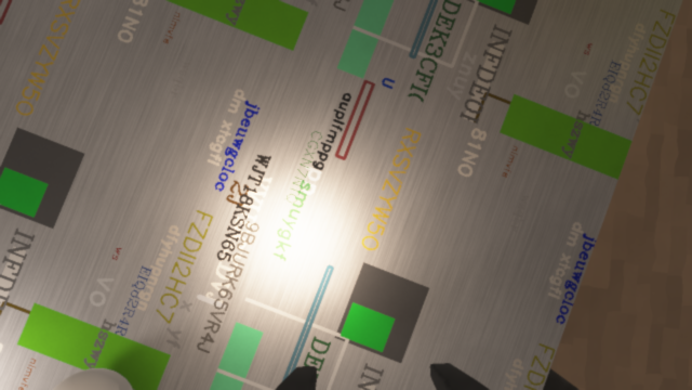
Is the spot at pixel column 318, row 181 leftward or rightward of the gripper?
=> Left
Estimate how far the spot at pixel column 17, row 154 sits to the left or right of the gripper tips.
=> Left 14.2 centimeters
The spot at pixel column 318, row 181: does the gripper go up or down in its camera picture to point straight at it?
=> Up
